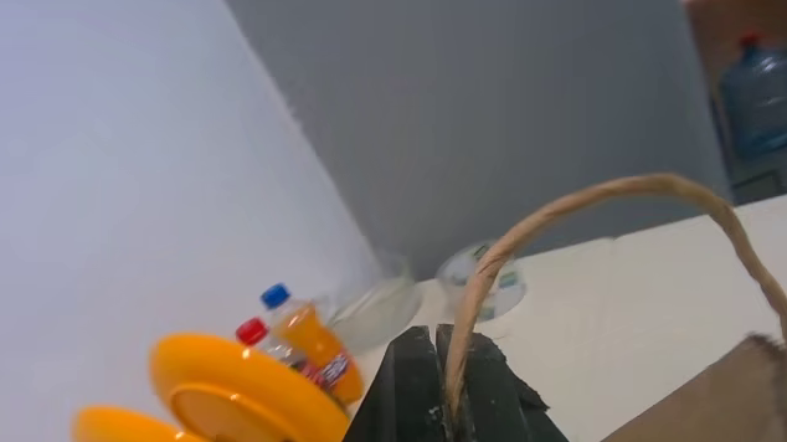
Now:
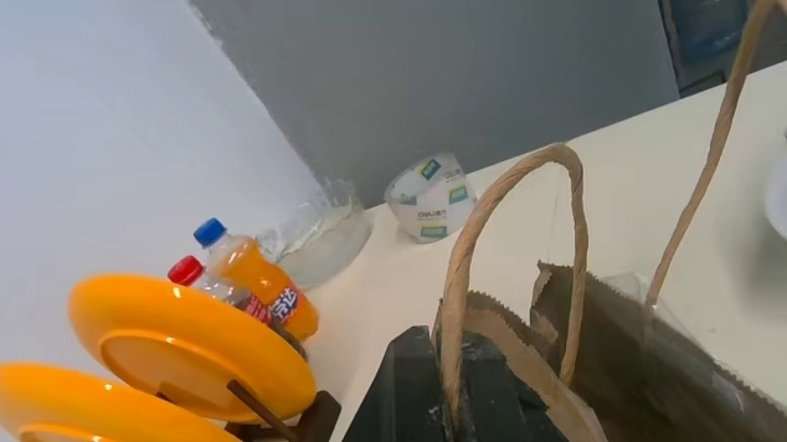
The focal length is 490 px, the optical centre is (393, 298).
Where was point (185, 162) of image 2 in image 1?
[256, 228]
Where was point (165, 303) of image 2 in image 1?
[232, 362]
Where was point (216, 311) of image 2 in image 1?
[275, 371]
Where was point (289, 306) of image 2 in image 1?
[339, 371]
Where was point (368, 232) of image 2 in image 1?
[417, 306]
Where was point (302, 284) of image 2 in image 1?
[351, 351]
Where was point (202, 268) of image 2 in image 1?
[267, 330]
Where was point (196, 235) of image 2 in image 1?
[263, 297]
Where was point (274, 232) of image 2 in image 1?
[328, 297]
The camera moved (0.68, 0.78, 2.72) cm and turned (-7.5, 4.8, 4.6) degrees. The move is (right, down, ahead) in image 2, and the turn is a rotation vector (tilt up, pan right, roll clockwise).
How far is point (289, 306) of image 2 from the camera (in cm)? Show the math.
Same point in image 1: (339, 371)
Lens distortion: small
With the camera's turn undone = (339, 371) rotated by (7.5, -4.8, -4.6) degrees = (301, 313)
Parallax in x = 301 − 289 = 12 px
Pixels from centre = 301 − 393 = -92 px
Depth = (focal length × move right − pixels from centre × move ahead) / parallax = (490 × 0.68 − (-92) × 2.72) / 12 = (333.2 − (-250.24)) / 12 = 583.44 / 12 = 48.6 cm
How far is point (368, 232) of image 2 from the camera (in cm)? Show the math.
Same point in image 1: (417, 306)
Lens distortion: small
With the camera's turn undone = (417, 306) rotated by (7.5, -4.8, -4.6) degrees = (374, 241)
Parallax in y = 241 − 232 = 9 px, too small to triangulate
Depth ≈ 62.8 cm
